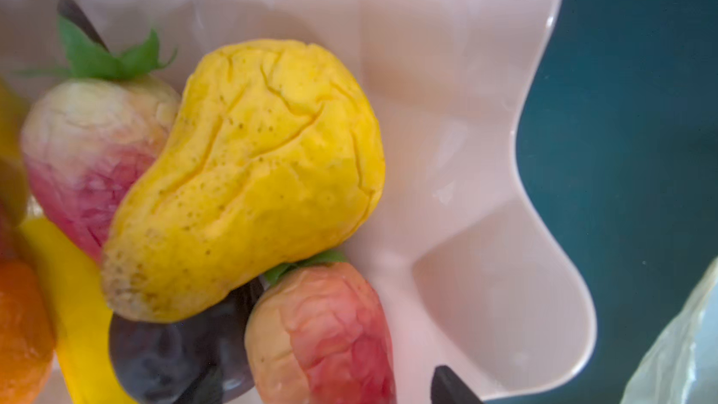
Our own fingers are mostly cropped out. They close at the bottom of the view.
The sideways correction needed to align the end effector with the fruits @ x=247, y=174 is 1.8 cm to the left.
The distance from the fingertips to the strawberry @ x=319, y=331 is 2.6 cm.
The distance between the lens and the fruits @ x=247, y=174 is 6.7 cm.
